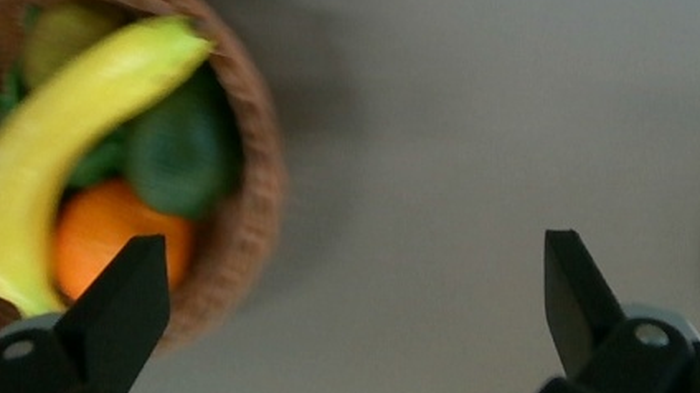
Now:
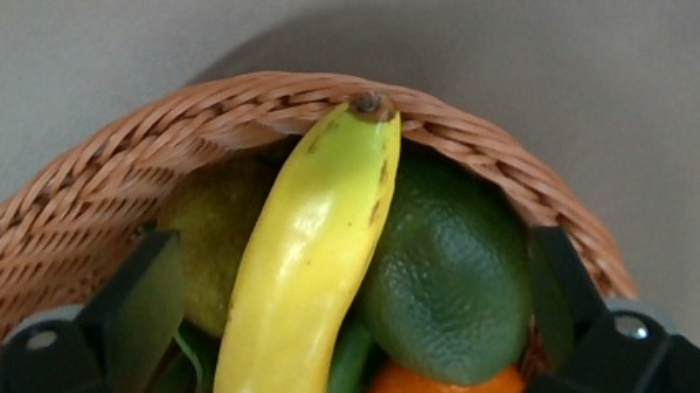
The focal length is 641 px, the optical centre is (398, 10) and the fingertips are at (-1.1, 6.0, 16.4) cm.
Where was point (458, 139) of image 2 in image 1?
[236, 76]
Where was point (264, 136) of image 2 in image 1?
[137, 4]
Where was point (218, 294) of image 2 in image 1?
[47, 70]
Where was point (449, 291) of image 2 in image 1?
[179, 152]
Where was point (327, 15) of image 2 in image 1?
out of view
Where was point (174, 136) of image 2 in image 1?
out of view
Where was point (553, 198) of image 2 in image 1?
[264, 141]
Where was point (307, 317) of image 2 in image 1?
[90, 110]
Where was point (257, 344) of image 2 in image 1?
[52, 105]
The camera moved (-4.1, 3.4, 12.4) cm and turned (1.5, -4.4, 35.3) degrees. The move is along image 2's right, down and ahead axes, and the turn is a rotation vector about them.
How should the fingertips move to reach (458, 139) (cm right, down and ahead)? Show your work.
In image 1: (236, 76)
Lens distortion: small
With the camera's turn undone = (236, 76) rotated by (-1.5, 4.4, -35.3) degrees = (356, 157)
Disparity in x = 356 - 458 = -102 px
Pixels from centre = 356 - 398 = -42 px
Depth = (focal length * move right - pixels from centre * move ahead) / disparity = (641 * (-4.1) - (-42) * 12.4) / (-102) = (-2628.1 - (-520.8)) / (-102) = -2107.3 / (-102) = 20.7 cm
Right of the camera = (x - centre x) * depth / focal length = (458 - 398) * 20.7 / 641 = 1.9 cm
Down from the camera = (y - centre y) * depth / focal length = (139 - 10) * 20.7 / 641 = 4.2 cm
Offset = (right, down, depth) - fingertips = (1.9, 4.2, 20.7) - (-1.1, 6.0, 16.4) = (3.0, -1.8, 4.3) cm
Would closing now pinch that exact spot? no
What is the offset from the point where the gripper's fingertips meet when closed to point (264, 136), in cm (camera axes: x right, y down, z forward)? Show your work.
In image 1: (137, 4)
Lens distortion: small, but the shift is too small to rely on once the turn is undone
Estimated depth ~ 22.8 cm
Right of the camera = (x - centre x) * depth / focal length = (264 - 398) * 22.8 / 641 = -4.8 cm
Down from the camera = (y - centre y) * depth / focal length = (136 - 10) * 22.8 / 641 = 4.5 cm
Offset = (right, down, depth) - fingertips = (-4.8, 4.5, 22.8) - (-1.1, 6.0, 16.4) = (-3.7, -1.5, 6.4) cm
Would closing now pinch that exact spot? no
